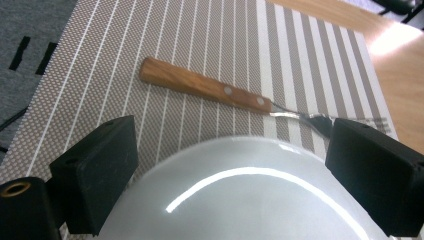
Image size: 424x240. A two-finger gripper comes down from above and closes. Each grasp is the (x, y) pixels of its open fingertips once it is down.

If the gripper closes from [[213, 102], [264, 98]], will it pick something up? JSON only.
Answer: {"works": false, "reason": "too_narrow"}

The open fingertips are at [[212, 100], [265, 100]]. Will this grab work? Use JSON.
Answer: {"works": false, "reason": "too_narrow"}

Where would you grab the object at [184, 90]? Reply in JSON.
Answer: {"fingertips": [[205, 113], [212, 73]]}

